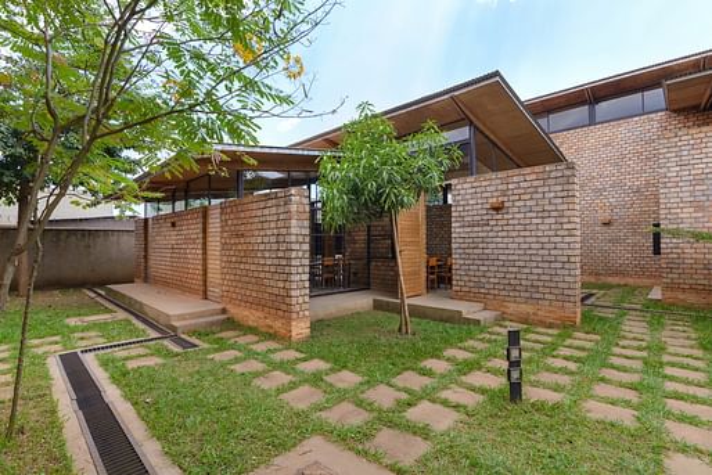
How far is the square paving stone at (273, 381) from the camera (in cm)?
324.6
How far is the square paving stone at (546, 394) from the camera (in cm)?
287.0
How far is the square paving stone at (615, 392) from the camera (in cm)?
290.6
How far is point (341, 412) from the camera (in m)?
2.590
